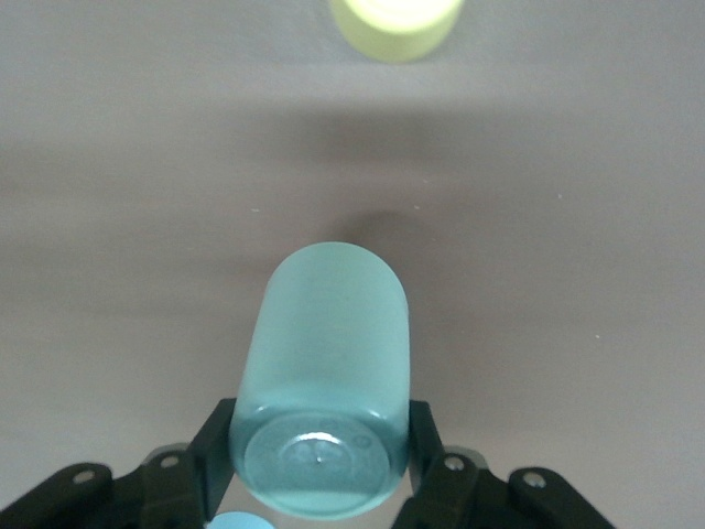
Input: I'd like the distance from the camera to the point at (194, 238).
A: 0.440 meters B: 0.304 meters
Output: B
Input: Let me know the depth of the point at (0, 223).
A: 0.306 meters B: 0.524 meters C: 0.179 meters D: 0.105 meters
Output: A
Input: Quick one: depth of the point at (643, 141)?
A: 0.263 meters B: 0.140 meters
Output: A
